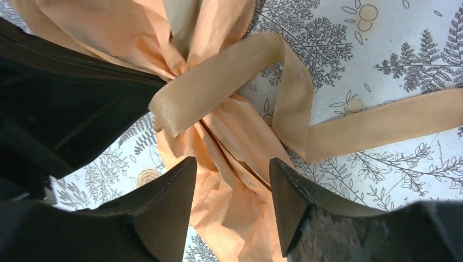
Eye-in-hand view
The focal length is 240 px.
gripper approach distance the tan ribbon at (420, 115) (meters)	0.022
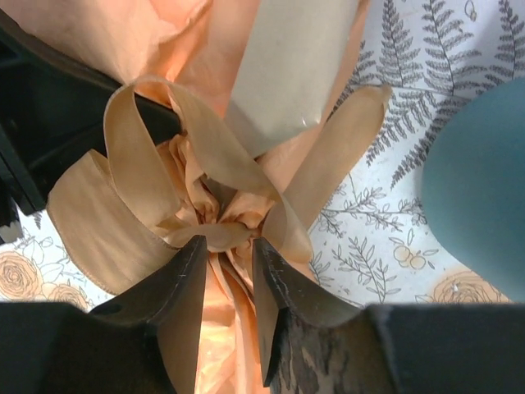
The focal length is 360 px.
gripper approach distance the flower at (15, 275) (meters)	0.035
